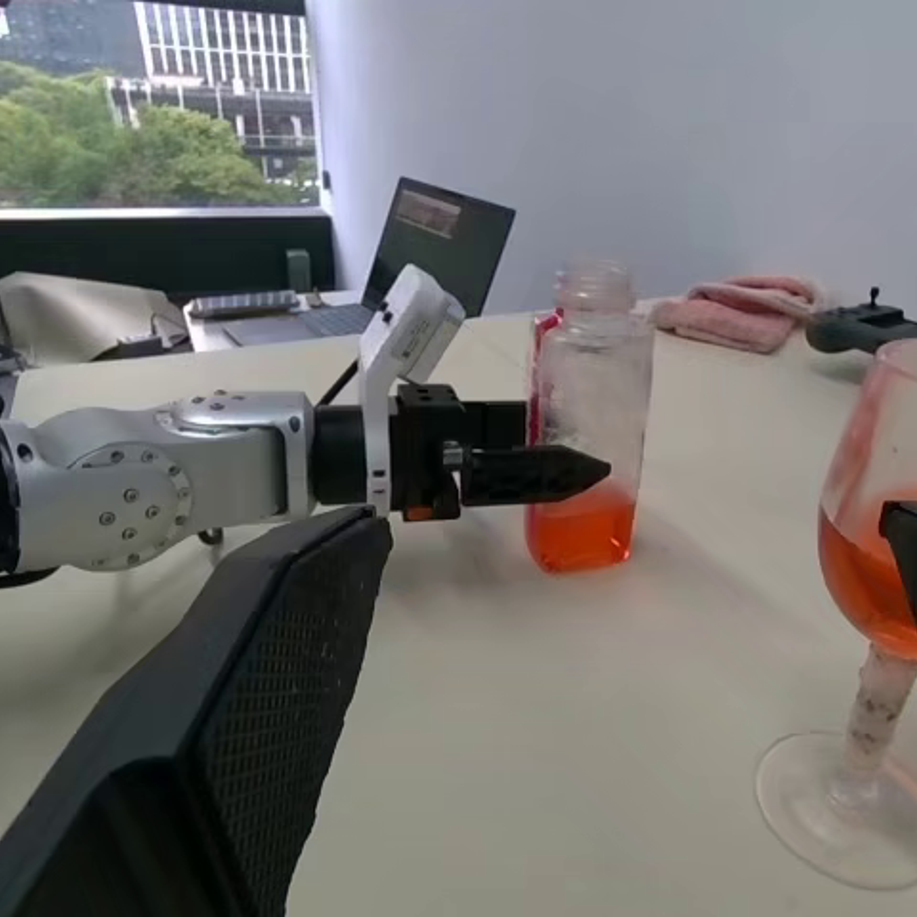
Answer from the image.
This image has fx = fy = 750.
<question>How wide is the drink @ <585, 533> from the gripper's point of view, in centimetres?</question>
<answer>5.9</answer>
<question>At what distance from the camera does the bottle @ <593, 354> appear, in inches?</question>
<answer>13.9</answer>
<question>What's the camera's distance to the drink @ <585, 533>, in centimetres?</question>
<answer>40.0</answer>
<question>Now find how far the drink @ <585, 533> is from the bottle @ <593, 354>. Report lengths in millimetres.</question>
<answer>101</answer>
